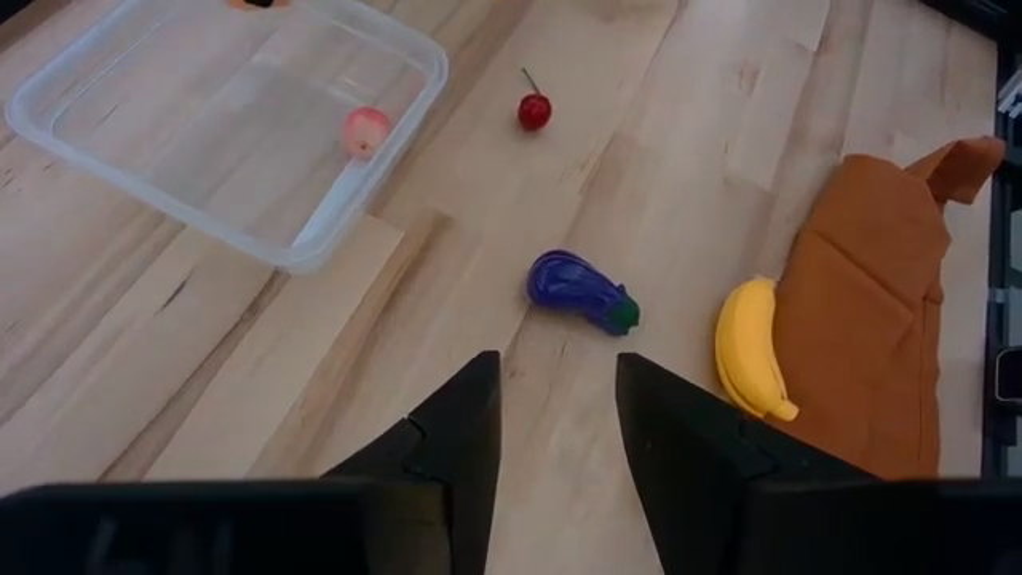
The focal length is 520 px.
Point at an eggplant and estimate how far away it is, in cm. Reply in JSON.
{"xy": [582, 291], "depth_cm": 31.4}
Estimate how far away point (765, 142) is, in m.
0.429
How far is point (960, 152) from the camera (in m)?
0.445
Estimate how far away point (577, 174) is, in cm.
37.5
